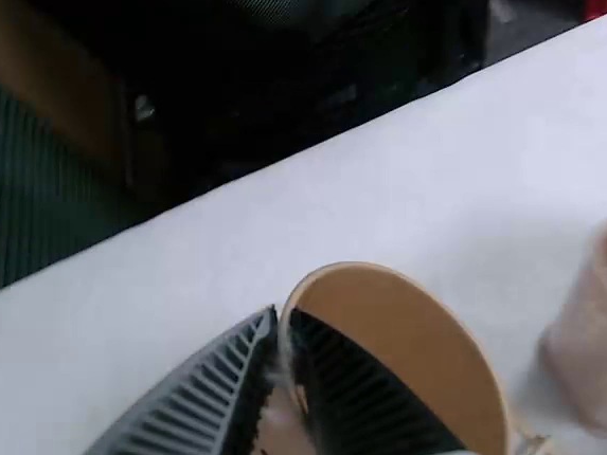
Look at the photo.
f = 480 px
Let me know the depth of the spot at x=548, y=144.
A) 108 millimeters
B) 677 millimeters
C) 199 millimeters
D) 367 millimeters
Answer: D) 367 millimeters
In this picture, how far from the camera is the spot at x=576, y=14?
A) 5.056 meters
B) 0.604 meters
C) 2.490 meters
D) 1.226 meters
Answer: D) 1.226 meters
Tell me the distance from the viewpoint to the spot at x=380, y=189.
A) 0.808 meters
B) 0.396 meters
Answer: B) 0.396 meters
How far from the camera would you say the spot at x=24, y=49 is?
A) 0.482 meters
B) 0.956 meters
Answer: B) 0.956 meters
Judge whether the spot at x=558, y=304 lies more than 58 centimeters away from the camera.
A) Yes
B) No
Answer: B) No
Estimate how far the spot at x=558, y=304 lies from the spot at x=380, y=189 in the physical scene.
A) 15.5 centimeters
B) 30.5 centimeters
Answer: A) 15.5 centimeters
